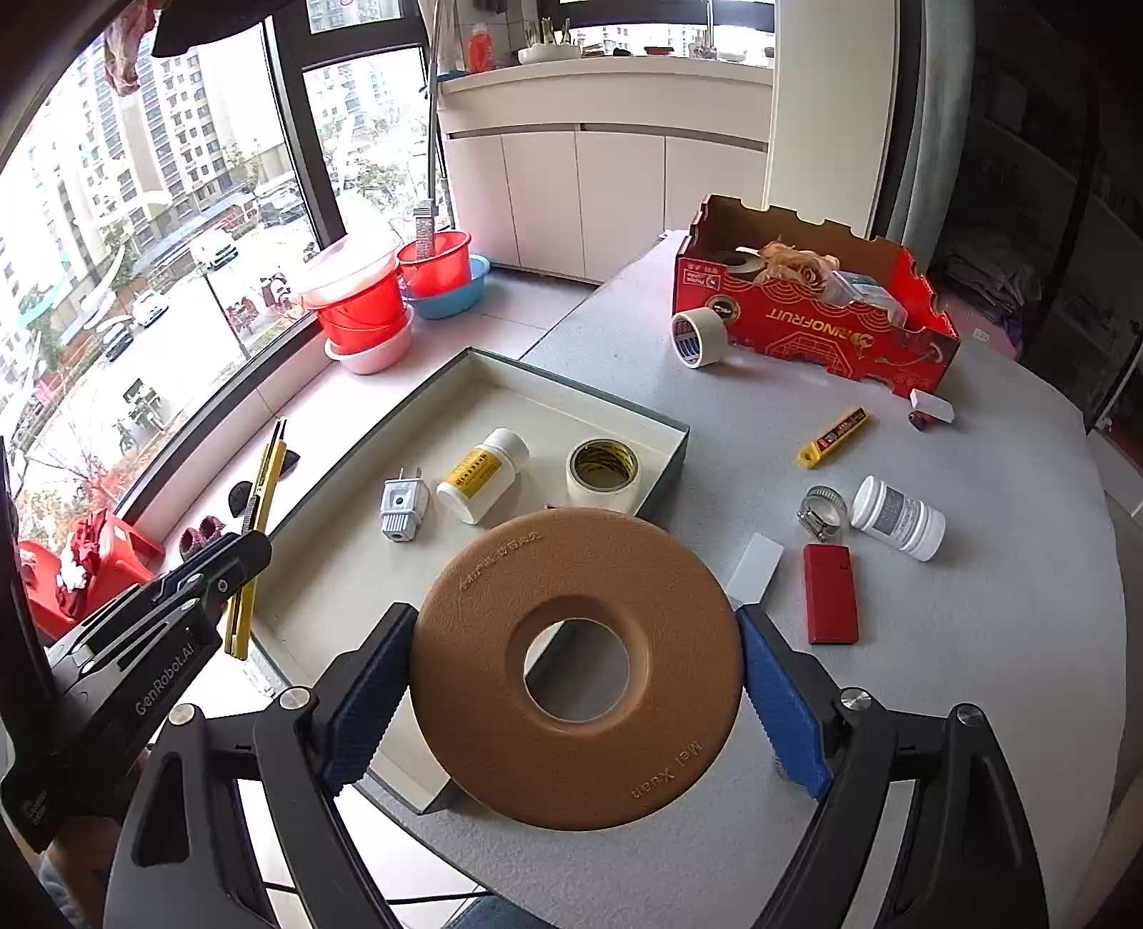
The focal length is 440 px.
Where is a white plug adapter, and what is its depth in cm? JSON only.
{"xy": [402, 507], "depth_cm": 28.3}
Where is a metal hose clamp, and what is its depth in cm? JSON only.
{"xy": [822, 511], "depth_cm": 28.6}
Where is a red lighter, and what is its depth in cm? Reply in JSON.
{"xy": [829, 594], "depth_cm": 24.0}
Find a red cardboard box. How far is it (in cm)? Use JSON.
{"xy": [814, 320], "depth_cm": 34.2}
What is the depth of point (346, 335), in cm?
117.9
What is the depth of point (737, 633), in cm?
9.8
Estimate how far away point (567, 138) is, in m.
1.01
